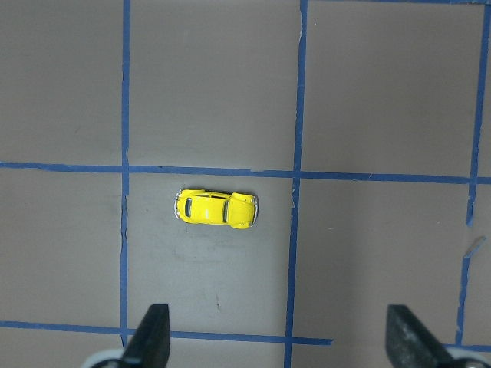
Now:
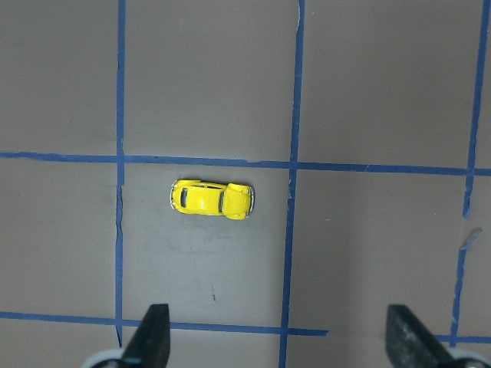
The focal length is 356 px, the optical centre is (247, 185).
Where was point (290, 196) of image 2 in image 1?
[293, 205]
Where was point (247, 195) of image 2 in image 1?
[251, 204]
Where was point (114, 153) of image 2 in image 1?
[119, 163]
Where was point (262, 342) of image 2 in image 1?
[267, 351]
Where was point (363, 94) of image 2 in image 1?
[365, 104]
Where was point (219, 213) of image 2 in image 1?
[223, 222]
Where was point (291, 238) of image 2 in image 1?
[295, 247]
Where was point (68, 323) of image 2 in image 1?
[73, 333]
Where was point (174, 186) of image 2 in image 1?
[178, 196]
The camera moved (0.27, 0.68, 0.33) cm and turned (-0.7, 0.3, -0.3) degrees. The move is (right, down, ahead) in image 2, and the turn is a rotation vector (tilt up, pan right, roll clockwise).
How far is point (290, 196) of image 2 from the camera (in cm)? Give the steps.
Match in image 1: (293, 205)
Lens distortion: small
Without the rotation = (293, 205) rotated by (0.7, -0.3, 0.3) degrees = (291, 201)
Parallax in y = 201 - 196 = 5 px, too small to triangulate
Depth ≈ 49.5 cm
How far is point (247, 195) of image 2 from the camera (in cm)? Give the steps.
Match in image 1: (251, 204)
Lens distortion: small
Without the rotation = (251, 204) rotated by (0.7, -0.3, 0.3) degrees = (249, 200)
Parallax in y = 200 - 195 = 5 px, too small to triangulate
Depth ≈ 47.7 cm
